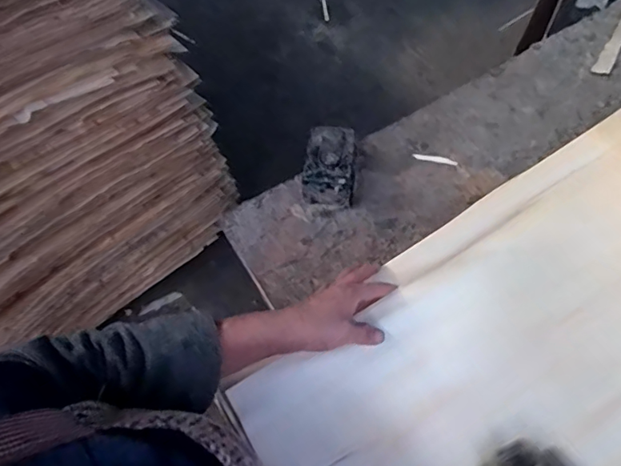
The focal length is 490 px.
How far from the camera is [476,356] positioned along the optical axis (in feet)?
1.732

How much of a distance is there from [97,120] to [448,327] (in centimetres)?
83.4

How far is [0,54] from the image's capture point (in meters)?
0.843

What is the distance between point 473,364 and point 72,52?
873mm

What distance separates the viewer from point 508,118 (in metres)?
0.777

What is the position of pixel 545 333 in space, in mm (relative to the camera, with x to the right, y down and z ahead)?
(256, 109, 538)

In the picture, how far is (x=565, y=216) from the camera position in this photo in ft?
1.995

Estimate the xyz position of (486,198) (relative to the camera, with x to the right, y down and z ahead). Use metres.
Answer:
(0.231, -0.046, 0.641)

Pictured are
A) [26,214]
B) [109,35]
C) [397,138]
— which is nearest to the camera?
[397,138]

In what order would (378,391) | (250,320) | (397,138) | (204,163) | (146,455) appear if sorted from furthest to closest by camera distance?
(204,163) > (397,138) > (378,391) > (250,320) > (146,455)

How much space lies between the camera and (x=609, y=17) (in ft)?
2.862

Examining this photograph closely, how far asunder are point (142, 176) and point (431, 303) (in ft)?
2.831

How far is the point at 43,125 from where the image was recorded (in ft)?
3.134

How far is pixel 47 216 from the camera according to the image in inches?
42.46

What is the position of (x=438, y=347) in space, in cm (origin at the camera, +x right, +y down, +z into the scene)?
(13.8, 12.2, 53.2)

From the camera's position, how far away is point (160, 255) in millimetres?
1408

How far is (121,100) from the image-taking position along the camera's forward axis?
1.031 metres

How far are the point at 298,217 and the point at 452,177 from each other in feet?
0.781

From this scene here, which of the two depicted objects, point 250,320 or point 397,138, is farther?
point 397,138

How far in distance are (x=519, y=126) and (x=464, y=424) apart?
0.482 m

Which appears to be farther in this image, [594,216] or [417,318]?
[594,216]

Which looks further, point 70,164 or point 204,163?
point 204,163

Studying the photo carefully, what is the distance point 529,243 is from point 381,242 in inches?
7.60
